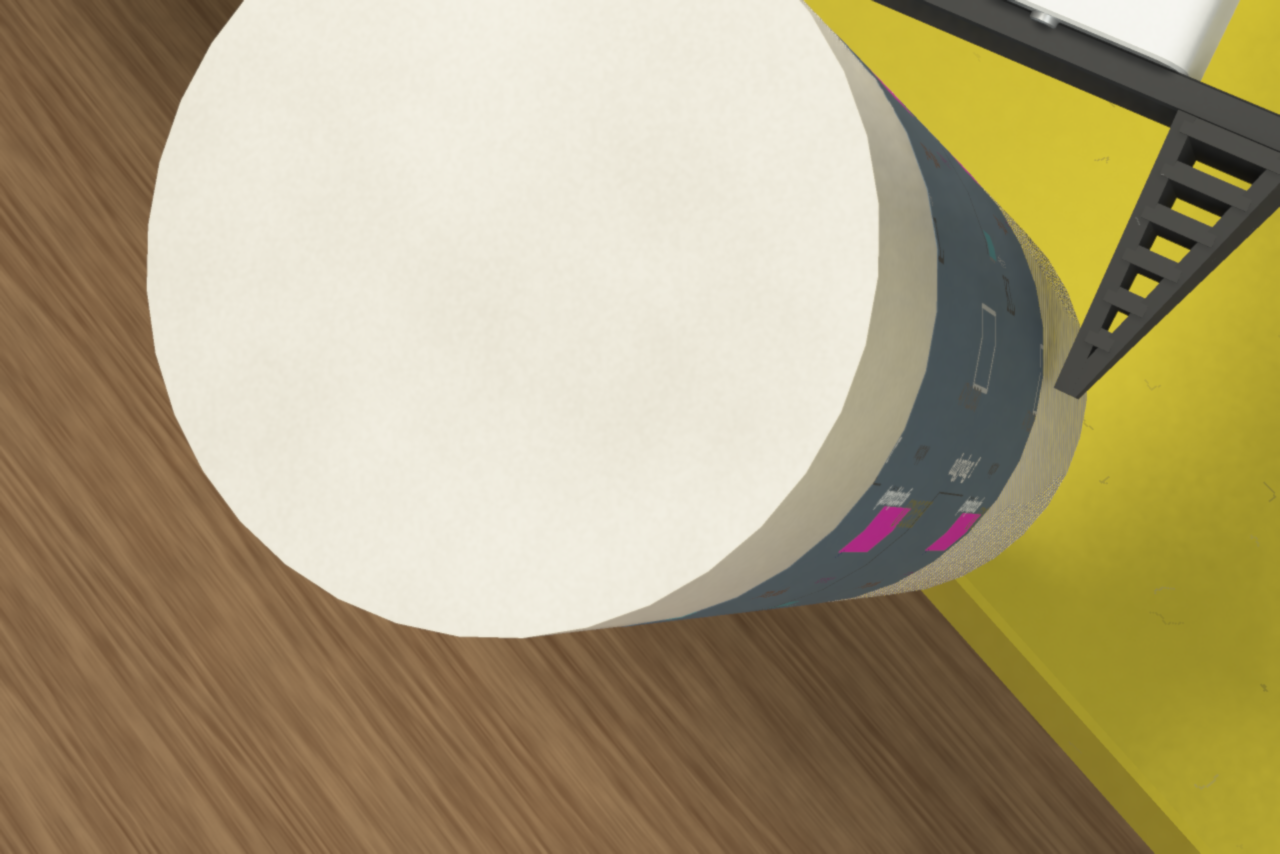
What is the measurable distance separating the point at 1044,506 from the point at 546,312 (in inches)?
9.08

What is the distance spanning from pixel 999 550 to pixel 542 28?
9.23 inches

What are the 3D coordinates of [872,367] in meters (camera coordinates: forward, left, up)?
(0.262, -0.026, 0.007)

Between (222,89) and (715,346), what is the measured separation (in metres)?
0.068

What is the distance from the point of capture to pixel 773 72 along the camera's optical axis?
25.8 centimetres

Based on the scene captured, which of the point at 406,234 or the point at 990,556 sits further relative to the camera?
the point at 990,556

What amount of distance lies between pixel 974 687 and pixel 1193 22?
110.9 centimetres

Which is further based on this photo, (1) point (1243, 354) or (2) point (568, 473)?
(1) point (1243, 354)

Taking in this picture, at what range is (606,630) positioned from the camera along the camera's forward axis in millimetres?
1477

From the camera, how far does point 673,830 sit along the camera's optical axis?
1.422 meters

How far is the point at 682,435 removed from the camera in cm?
25.9

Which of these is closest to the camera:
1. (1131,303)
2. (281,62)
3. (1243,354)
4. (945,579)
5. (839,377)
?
(839,377)

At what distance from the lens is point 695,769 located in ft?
4.720

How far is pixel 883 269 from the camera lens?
25.7 centimetres

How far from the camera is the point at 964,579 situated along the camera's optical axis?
2.063ft

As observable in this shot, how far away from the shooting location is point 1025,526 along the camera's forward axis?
0.472 m

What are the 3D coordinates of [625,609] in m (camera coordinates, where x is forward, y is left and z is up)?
(0.260, 0.002, -0.020)

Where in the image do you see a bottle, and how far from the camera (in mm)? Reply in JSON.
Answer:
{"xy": [595, 314], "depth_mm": 263}
